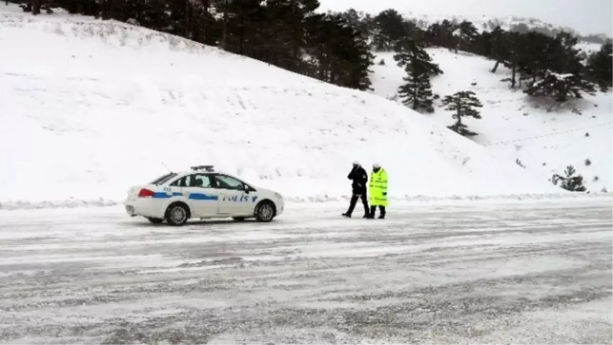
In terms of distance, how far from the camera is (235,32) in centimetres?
4472

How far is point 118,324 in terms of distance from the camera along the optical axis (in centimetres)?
587

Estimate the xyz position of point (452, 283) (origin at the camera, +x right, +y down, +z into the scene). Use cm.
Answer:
(204, 155, 814)

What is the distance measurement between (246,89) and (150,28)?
19131 mm

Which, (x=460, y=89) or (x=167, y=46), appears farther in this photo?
(x=460, y=89)

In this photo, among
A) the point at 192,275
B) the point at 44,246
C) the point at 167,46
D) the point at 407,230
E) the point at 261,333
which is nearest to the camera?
the point at 261,333

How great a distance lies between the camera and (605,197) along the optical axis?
97.1ft

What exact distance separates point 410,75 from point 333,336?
53.9 metres

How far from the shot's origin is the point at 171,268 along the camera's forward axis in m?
8.84

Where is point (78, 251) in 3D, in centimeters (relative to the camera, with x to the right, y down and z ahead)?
(-398, 138, 1019)

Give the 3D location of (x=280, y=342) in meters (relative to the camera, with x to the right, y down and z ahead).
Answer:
(-0.24, 1.58, 5.43)

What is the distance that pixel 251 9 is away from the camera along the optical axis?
42.0 meters

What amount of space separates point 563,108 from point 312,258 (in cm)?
5595

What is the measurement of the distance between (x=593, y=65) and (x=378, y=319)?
228ft

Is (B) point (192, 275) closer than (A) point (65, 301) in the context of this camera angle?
No

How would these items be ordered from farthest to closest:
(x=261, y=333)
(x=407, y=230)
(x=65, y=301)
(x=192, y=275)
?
(x=407, y=230) > (x=192, y=275) > (x=65, y=301) > (x=261, y=333)

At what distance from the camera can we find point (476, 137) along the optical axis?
5250cm

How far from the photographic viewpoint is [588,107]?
194 feet

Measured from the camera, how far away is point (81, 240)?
11492 mm

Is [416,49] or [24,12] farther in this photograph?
[416,49]

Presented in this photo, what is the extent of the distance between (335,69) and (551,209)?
29.7m

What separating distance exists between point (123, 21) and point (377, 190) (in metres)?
35.0

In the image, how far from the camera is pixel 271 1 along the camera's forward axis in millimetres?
44781
